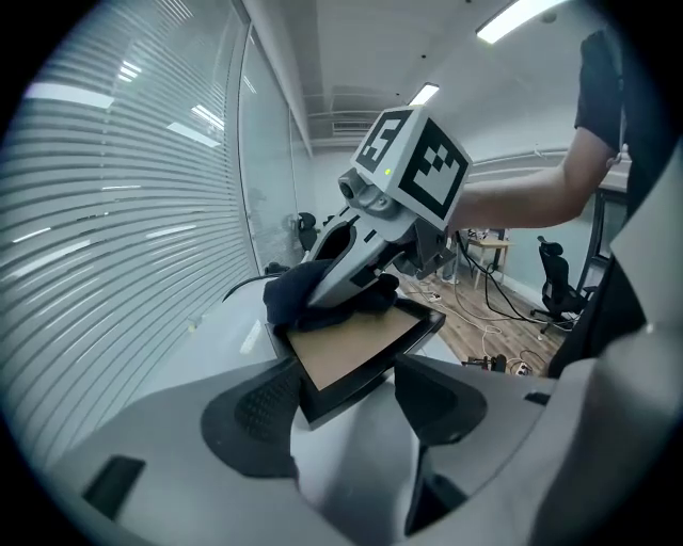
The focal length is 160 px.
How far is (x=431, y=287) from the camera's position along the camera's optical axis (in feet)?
6.99

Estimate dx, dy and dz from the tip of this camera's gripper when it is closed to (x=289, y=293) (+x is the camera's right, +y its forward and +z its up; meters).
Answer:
(-0.057, 0.034, 0.035)

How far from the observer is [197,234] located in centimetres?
36.5

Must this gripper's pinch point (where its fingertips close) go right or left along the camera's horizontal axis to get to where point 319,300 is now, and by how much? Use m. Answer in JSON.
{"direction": "left", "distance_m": 0.029}

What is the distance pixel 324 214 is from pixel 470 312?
306.5 centimetres

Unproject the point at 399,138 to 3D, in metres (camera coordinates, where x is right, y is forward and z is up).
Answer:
(0.035, 0.079, 0.085)

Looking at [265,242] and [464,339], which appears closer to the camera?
[265,242]

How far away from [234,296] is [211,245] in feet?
1.04

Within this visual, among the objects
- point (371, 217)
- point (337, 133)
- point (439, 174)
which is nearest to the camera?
point (439, 174)

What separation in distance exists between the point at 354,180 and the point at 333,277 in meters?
0.09

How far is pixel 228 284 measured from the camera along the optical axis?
0.50m

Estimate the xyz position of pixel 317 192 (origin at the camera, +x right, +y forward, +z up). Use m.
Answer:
(-0.543, 3.174, 1.734)

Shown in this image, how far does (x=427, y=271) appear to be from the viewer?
0.552 feet

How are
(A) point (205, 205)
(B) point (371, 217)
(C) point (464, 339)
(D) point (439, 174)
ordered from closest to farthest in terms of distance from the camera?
(D) point (439, 174) → (B) point (371, 217) → (A) point (205, 205) → (C) point (464, 339)

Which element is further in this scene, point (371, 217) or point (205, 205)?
point (205, 205)

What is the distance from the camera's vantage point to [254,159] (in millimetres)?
681

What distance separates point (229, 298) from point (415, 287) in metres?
2.30

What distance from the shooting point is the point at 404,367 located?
0.243ft

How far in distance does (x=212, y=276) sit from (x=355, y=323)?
49.8 centimetres

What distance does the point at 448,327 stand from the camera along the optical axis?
1388 mm

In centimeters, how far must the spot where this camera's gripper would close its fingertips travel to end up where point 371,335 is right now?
1.9

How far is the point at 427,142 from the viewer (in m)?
0.08

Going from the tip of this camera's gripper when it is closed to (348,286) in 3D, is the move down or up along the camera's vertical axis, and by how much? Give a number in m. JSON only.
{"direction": "up", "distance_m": 0.043}

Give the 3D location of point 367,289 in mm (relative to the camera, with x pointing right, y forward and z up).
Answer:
(27, 176, -17)

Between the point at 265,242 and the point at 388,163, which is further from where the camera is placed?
the point at 265,242

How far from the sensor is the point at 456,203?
0.11 metres

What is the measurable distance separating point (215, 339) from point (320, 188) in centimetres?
357.5
